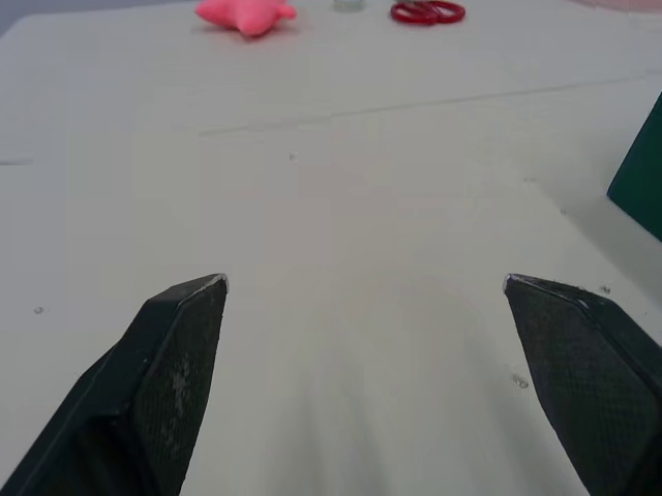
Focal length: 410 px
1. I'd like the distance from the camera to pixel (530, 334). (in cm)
It's about 9.0 cm away.
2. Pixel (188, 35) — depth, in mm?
Depth: 502 mm.
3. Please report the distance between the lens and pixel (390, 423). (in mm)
The camera is 153 mm from pixel (390, 423).
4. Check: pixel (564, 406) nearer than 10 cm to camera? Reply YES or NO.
YES
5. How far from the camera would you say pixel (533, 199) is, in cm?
Roughly 24.6 cm.
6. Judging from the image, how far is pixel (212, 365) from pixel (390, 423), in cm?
8.9 cm or so.
